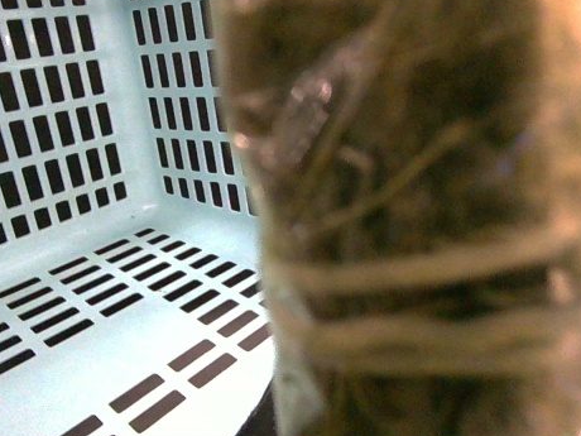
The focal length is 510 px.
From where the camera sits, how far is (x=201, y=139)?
32.4 centimetres

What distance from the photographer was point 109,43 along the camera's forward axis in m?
0.32

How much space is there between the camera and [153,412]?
21.8cm

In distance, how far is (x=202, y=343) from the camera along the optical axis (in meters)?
0.25

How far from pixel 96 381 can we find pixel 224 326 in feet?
0.21

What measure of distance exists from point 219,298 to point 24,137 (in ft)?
0.50

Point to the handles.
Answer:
(445, 202)

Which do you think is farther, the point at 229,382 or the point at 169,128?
the point at 169,128

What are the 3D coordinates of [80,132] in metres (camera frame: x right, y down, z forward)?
(-0.135, -0.055, 0.322)

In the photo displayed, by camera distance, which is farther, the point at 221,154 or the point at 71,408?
the point at 221,154

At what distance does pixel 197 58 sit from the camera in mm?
301

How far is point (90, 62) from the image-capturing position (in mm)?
315

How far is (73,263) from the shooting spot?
12.41 inches

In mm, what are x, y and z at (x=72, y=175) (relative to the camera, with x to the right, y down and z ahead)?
(-141, -28, 326)

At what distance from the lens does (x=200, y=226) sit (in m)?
0.34

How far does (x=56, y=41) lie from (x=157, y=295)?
16.4 centimetres

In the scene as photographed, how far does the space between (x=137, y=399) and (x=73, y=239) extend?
14.9cm
